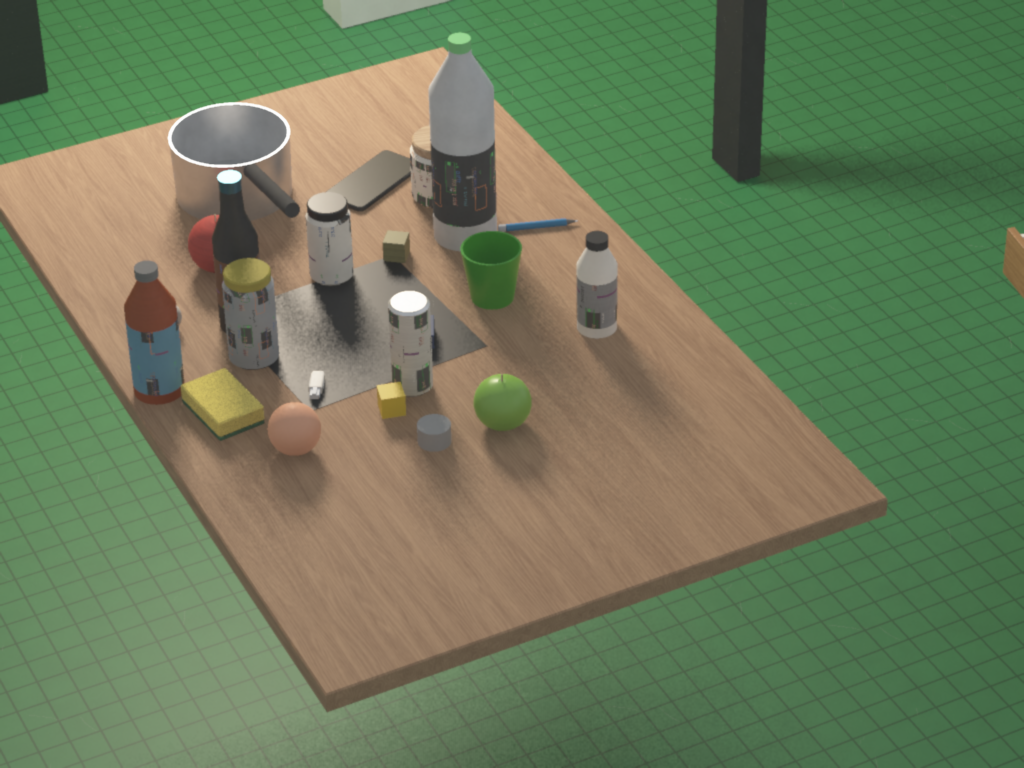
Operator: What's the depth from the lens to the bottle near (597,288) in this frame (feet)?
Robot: 12.2
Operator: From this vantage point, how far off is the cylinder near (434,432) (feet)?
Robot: 11.7
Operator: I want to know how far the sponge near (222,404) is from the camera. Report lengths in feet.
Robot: 11.9
